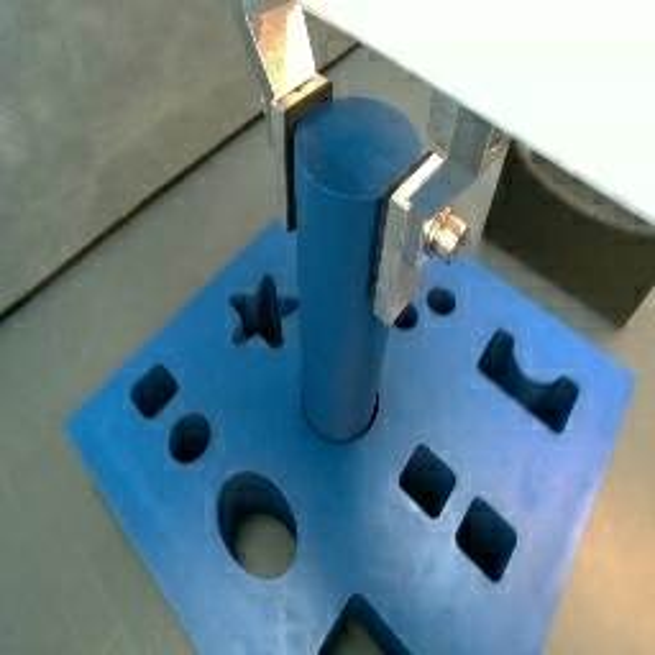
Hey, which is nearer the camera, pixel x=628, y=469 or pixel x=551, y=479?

pixel x=551, y=479

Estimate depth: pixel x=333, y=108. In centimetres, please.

13.4

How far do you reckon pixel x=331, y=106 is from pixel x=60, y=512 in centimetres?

24.2

